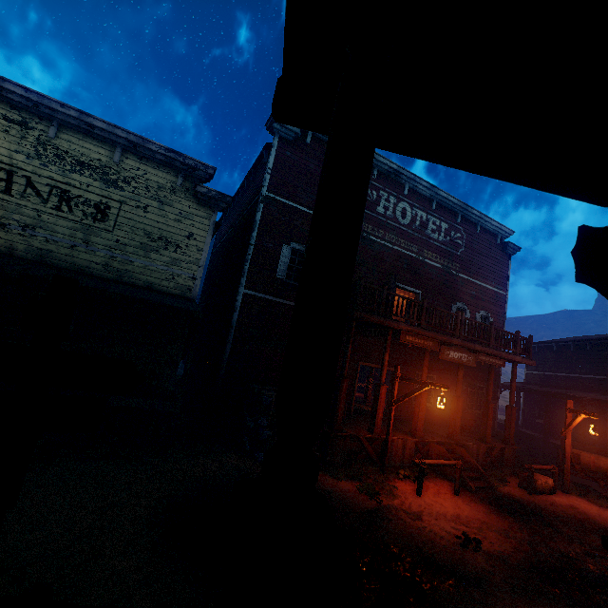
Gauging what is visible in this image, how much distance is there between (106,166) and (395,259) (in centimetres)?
1206

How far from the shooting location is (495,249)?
60.1 feet

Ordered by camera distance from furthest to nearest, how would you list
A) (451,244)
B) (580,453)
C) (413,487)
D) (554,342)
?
(554,342), (451,244), (580,453), (413,487)

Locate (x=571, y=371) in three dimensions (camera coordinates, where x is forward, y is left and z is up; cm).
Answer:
(1906, -1677, -426)

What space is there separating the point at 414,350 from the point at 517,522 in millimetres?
7852

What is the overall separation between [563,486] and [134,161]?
62.5ft

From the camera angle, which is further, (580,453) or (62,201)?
(580,453)

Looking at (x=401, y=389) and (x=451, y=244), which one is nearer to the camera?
(x=401, y=389)

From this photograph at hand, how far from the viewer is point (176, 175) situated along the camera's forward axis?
10.5 meters

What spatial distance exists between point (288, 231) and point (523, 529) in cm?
1151

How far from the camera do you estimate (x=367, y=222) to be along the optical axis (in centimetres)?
1416

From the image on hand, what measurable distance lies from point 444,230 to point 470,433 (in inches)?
407

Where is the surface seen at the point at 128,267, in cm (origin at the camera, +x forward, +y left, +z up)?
(968, 558, 116)

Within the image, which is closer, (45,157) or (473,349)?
(45,157)

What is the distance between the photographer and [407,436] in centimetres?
1091

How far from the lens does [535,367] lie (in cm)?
2234

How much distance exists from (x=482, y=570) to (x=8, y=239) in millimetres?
13504

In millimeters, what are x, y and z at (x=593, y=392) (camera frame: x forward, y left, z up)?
(16312, -15522, -4766)

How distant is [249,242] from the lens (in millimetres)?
11656

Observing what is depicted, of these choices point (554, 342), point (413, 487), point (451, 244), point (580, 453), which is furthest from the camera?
point (554, 342)

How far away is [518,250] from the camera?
18.8m

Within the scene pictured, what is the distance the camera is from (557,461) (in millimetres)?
13820

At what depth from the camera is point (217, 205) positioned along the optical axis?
10.9m
